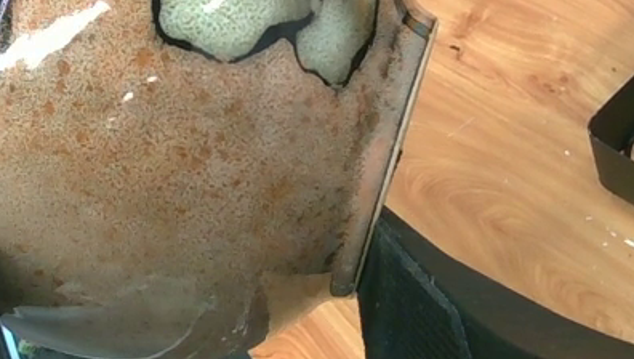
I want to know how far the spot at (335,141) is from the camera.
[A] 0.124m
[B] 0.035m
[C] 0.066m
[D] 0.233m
[A] 0.124m

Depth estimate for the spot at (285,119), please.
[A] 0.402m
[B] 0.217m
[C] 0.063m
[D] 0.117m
[D] 0.117m

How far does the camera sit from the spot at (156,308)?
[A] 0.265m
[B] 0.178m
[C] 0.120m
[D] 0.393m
[C] 0.120m

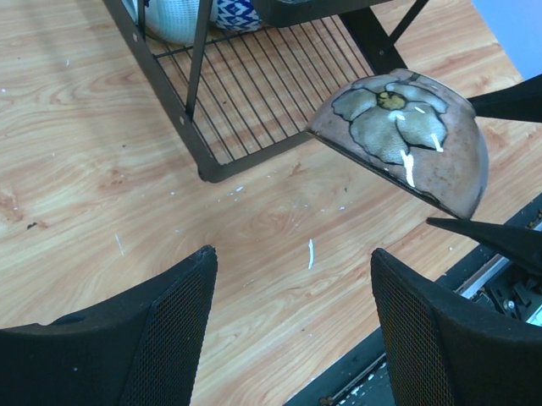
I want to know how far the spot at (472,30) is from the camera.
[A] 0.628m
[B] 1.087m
[A] 0.628m

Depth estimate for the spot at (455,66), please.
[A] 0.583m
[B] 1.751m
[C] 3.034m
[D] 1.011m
[A] 0.583m

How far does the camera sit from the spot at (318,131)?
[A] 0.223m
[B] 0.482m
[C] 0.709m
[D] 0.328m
[A] 0.223m

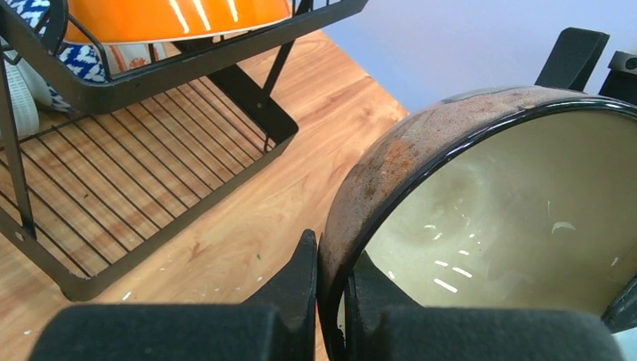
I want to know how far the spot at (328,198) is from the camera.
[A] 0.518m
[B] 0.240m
[A] 0.518m

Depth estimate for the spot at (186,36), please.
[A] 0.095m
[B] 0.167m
[B] 0.167m

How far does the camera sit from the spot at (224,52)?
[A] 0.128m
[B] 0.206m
[B] 0.206m

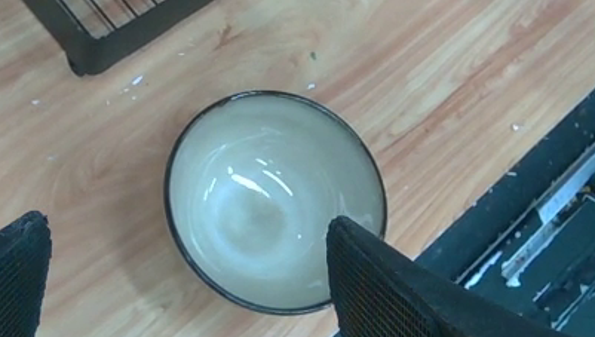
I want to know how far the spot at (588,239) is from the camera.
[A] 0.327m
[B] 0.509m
[B] 0.509m

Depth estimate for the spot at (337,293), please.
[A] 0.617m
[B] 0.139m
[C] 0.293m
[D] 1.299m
[B] 0.139m

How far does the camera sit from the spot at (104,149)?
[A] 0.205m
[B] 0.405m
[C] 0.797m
[B] 0.405m

